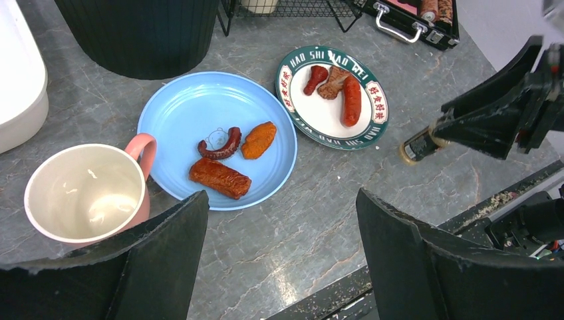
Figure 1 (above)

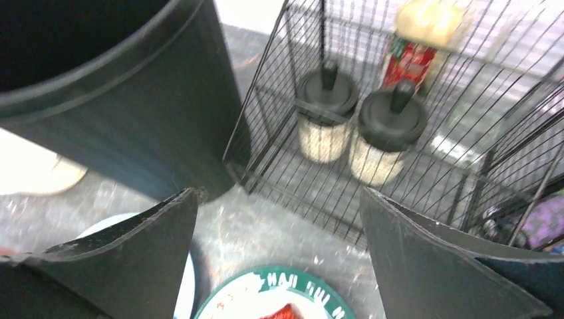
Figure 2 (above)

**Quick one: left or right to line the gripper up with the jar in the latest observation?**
right

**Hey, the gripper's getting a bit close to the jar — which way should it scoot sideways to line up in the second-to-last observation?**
right

